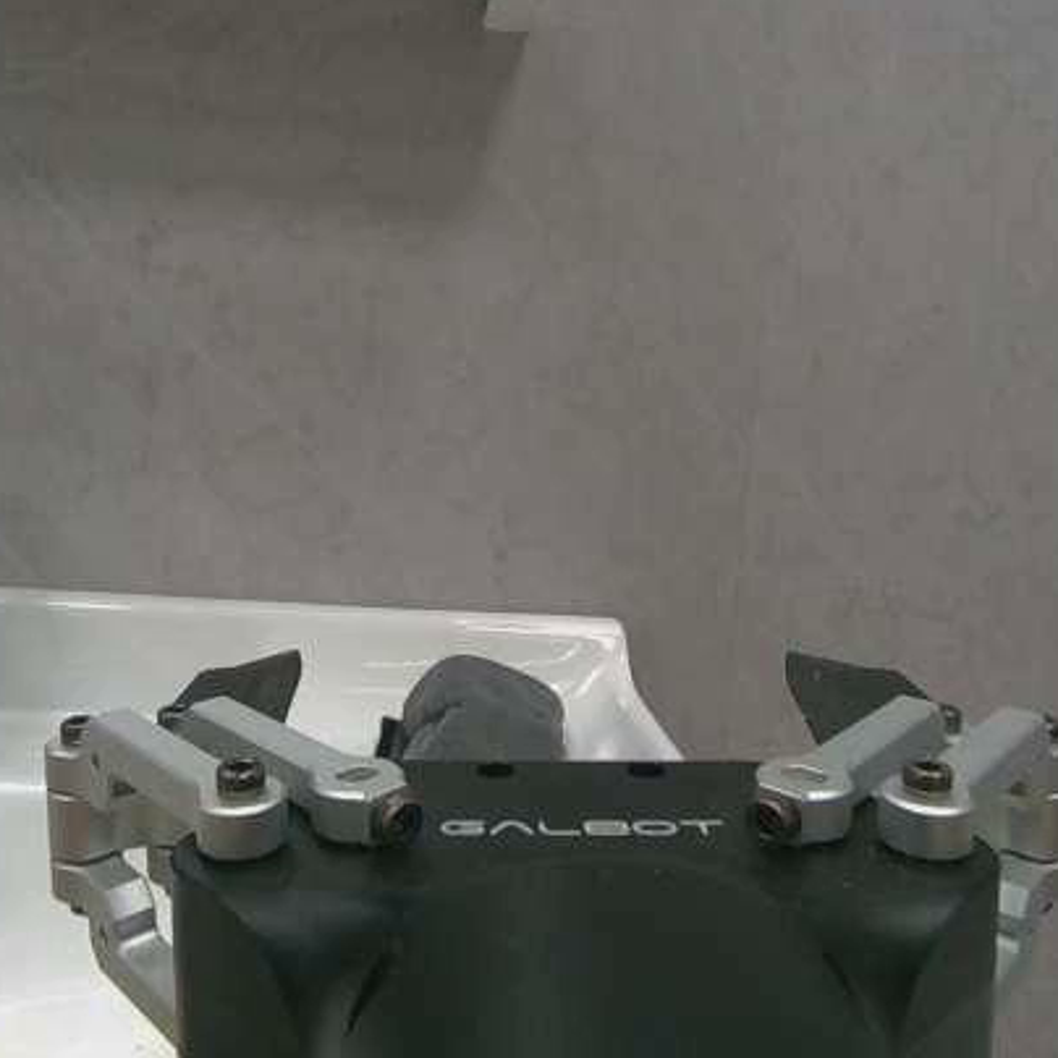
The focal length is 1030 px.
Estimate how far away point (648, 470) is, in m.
0.665
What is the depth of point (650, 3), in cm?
64.2
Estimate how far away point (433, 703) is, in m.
0.534
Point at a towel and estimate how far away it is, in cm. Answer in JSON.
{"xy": [485, 711], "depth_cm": 51.0}
